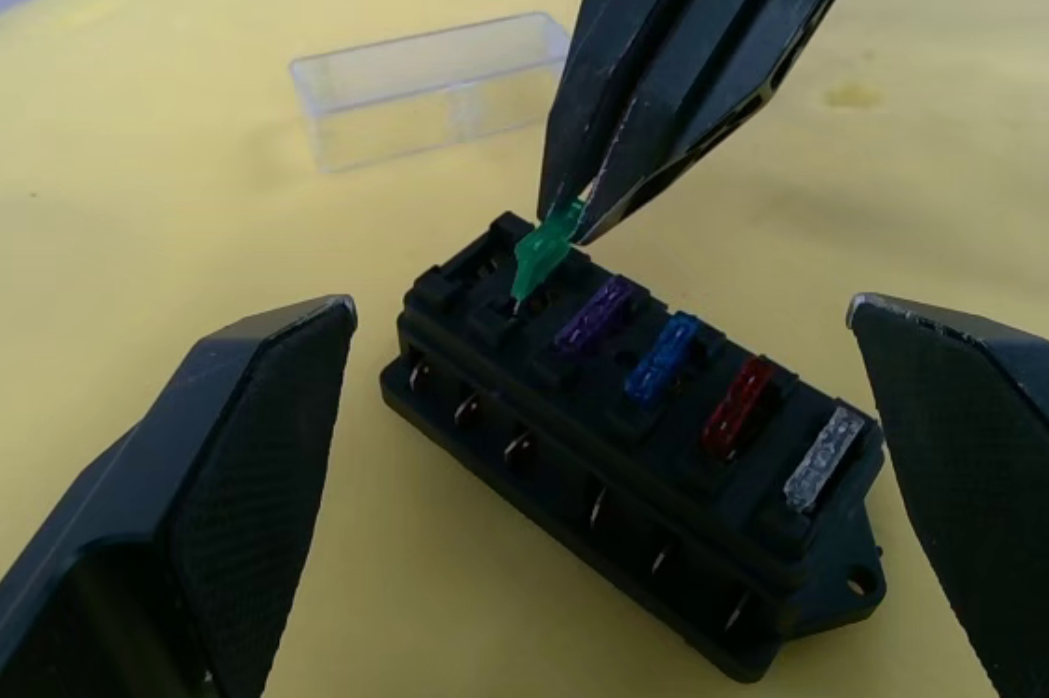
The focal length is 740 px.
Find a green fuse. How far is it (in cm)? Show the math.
Position in the image: (543, 248)
Edge pixels: (514, 278), (582, 211)
Apparent size = sqrt((582 - 514)**2 + (278 - 211)**2) = 95 px
Actual size ~ 1.8 cm
Distance from the camera = focal length * actual size / apparent size = 740 * 1.8 / 95 = 14.0 cm
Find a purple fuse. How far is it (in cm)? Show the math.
Position in the image: (597, 319)
Edge pixels: (566, 353), (630, 283)
Apparent size = sqrt((630 - 566)**2 + (353 - 283)**2) = 95 px
Actual size ~ 1.9 cm
Distance from the camera = focal length * actual size / apparent size = 740 * 1.9 / 95 = 14.8 cm
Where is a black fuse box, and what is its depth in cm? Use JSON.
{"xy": [749, 568], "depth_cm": 11.3}
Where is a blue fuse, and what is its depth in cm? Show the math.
Position in the image: (651, 378)
Edge pixels: (635, 399), (694, 317)
Apparent size = sqrt((694 - 635)**2 + (399 - 317)**2) = 101 px
Actual size ~ 1.9 cm
Distance from the camera = focal length * actual size / apparent size = 740 * 1.9 / 101 = 13.9 cm
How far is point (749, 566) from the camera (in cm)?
11.3
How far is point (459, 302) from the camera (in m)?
0.14
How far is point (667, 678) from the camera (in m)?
0.12
